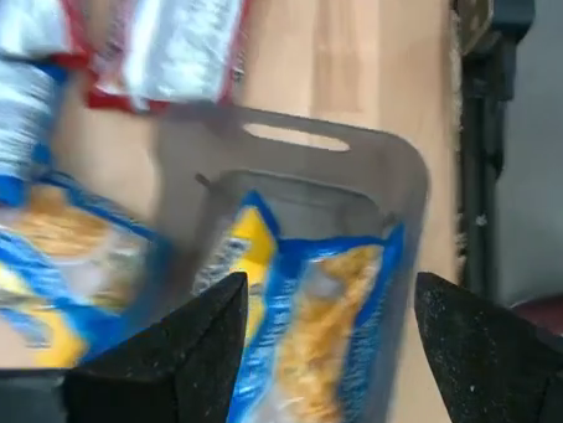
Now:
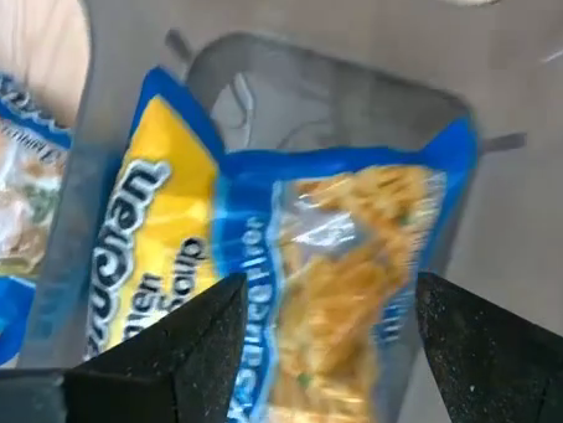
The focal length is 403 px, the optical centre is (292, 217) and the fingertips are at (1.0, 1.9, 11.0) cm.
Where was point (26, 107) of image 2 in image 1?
[119, 213]
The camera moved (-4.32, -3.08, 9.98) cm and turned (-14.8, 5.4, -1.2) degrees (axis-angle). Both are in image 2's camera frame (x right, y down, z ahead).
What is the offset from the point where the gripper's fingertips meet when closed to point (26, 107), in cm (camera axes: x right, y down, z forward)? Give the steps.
Same point in image 1: (119, 213)
Lens distortion: small
Without the rotation = (119, 213) rotated by (14.8, -5.4, 1.2) degrees = (65, 99)
Disparity in x = 65 - 26 = 39 px
Pixels from centre = 65 - 292 = -227 px
Depth = (focal length × move right - pixels from centre × move ahead) / disparity = (403 × (-4.32) - (-227) × 9.98) / 39 = (-1740.96 - (-2265.46)) / 39 = 524.5 / 39 = 13.4 cm
Right of the camera = (x - centre x) × depth / focal length = (26 - 292) × 13.4 / 403 = -8.8 cm
Down from the camera = (y - centre y) × depth / focal length = (107 - 217) × 13.4 / 403 = -3.7 cm
Offset = (right, down, depth) - fingertips = (-8.8, -3.7, 13.4) - (1.0, 1.9, 11.0) = (-9.8, -5.6, 2.4) cm
Would closing now pinch that exact spot? no
